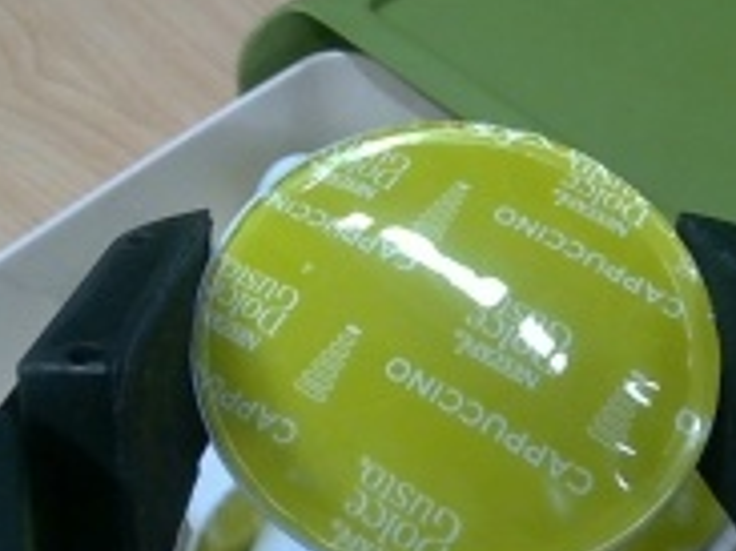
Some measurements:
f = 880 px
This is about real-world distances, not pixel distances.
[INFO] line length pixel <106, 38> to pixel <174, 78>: 1.8in
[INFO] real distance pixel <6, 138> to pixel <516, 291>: 12.8in
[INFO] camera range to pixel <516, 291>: 3.1in
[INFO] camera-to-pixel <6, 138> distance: 14.0in
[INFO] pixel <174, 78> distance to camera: 14.6in
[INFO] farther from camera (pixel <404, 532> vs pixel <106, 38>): pixel <106, 38>
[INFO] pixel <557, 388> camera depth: 3.0in
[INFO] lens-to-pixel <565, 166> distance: 3.3in
